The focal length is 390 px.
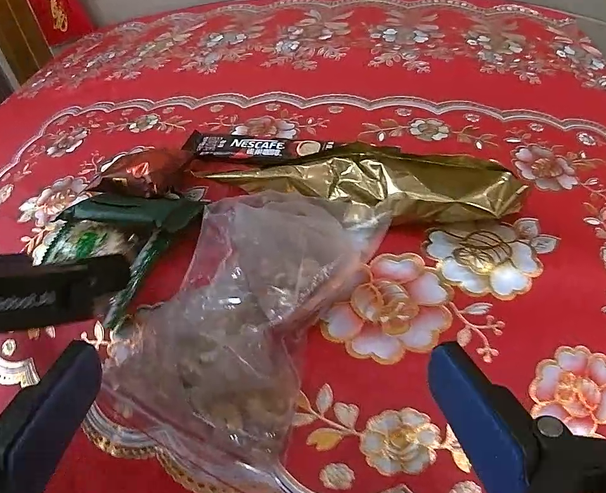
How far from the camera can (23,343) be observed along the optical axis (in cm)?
18.4

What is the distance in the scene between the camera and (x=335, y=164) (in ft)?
0.651

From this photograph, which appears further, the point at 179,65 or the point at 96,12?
the point at 96,12

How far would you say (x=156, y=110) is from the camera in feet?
1.055

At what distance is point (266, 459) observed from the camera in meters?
0.137

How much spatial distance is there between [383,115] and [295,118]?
65mm

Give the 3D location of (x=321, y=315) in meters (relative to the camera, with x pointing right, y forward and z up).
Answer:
(0.008, 0.176, -0.031)

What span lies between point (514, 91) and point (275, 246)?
0.829 feet

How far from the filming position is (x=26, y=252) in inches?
9.05

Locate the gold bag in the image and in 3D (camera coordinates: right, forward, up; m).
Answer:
(402, 191), at (0.050, 0.188, 0.027)

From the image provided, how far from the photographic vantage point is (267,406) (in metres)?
0.139

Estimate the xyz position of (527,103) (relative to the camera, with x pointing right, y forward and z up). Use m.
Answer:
(0.181, 0.258, 0.109)

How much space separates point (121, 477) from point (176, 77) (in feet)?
1.176

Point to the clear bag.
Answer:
[250,308]

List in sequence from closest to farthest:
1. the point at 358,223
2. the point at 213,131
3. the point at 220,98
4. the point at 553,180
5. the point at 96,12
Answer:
the point at 358,223 < the point at 553,180 < the point at 213,131 < the point at 220,98 < the point at 96,12

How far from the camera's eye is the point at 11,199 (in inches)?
10.78

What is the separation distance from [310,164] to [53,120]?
1.106 ft

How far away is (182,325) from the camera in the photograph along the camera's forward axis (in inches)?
5.61

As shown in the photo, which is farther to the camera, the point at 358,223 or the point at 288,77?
the point at 288,77
